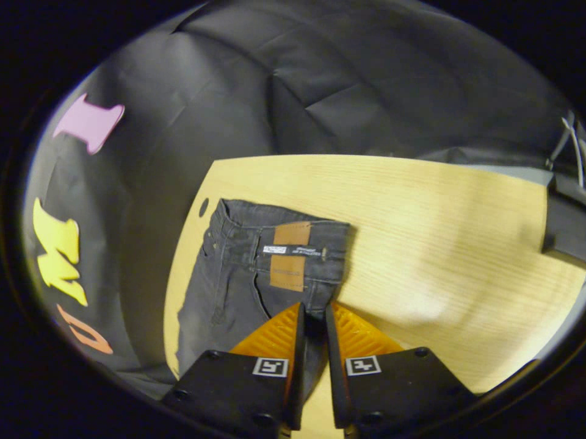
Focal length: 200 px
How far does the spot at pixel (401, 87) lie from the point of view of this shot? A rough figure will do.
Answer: 456 millimetres
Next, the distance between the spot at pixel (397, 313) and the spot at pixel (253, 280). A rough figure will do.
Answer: 126 millimetres
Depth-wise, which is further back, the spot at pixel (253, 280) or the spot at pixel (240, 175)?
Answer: the spot at pixel (240, 175)
